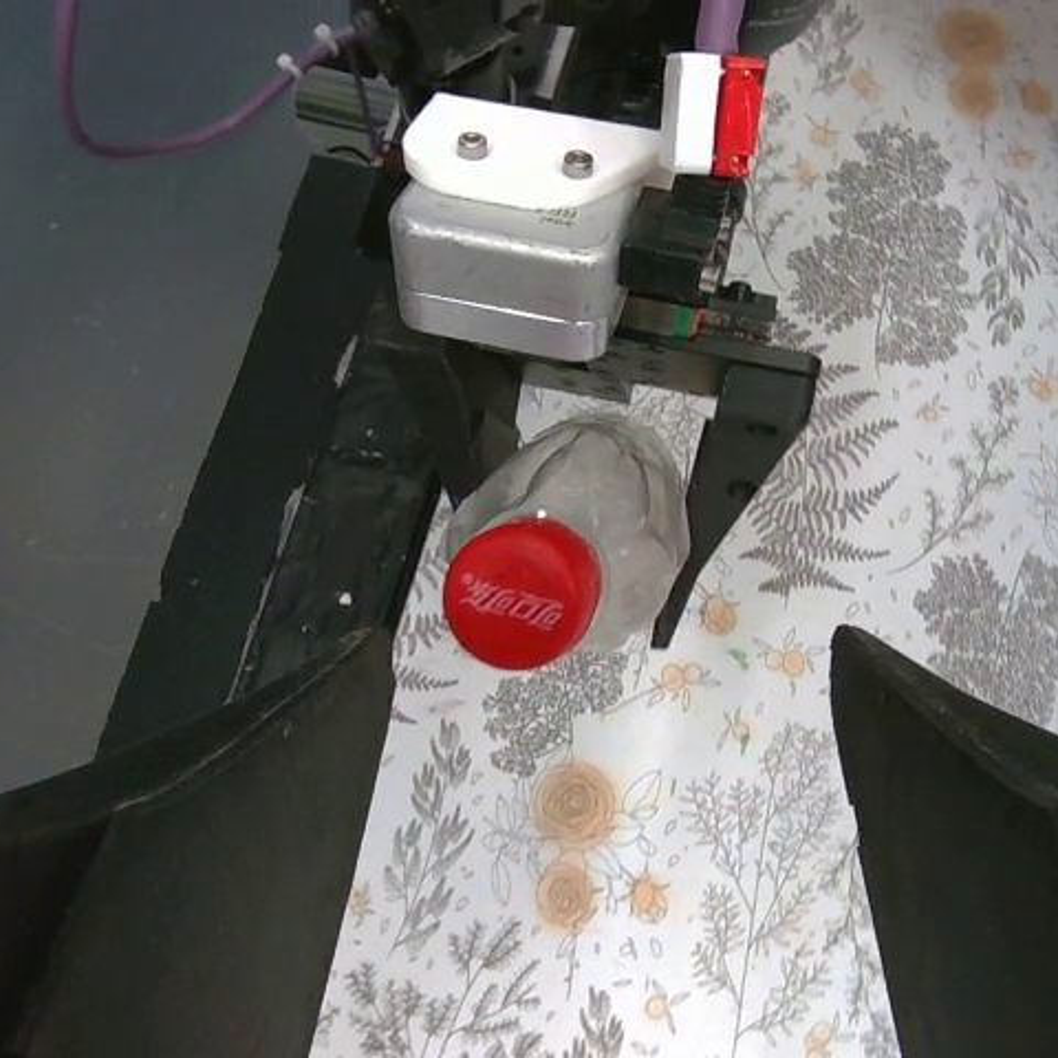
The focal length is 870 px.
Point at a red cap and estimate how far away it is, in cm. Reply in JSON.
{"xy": [521, 594], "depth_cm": 16.7}
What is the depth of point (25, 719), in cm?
42.3
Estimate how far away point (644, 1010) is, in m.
0.40
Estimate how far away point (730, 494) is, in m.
0.24
